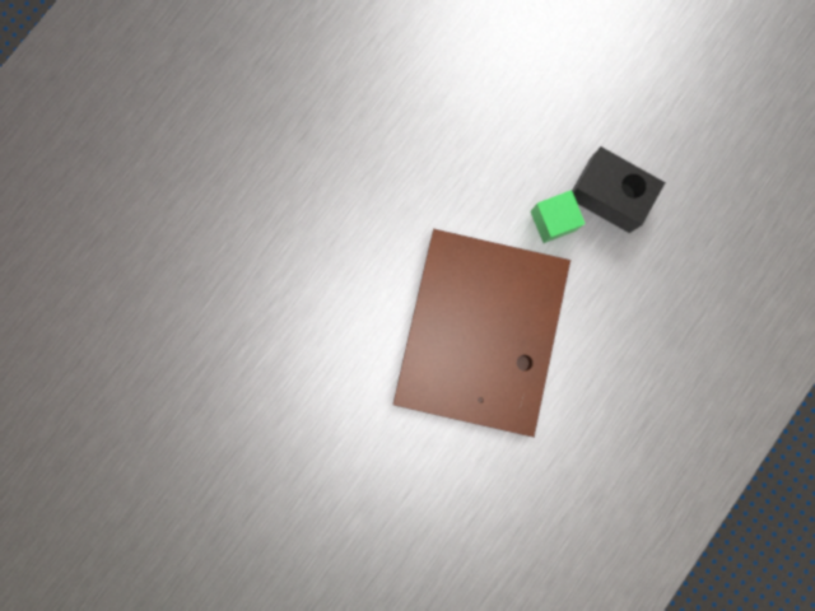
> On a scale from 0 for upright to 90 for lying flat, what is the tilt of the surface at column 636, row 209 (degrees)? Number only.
90
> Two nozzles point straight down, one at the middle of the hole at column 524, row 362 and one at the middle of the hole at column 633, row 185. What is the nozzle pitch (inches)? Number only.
7.3
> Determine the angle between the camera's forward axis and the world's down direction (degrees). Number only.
6
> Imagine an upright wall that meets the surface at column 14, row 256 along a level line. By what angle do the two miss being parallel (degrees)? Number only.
90
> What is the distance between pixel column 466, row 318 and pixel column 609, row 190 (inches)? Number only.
6.7
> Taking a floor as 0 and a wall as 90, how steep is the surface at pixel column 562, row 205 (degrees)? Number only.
0
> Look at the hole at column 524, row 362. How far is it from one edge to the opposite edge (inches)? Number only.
0.6
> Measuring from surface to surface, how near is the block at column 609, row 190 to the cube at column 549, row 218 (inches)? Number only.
0.2
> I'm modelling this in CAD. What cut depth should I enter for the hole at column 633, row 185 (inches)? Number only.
1.3
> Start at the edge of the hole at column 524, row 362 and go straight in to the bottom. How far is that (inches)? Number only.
0.8
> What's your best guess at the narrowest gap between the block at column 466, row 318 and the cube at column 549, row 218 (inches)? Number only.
0.6
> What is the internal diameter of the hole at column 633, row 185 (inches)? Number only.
0.9
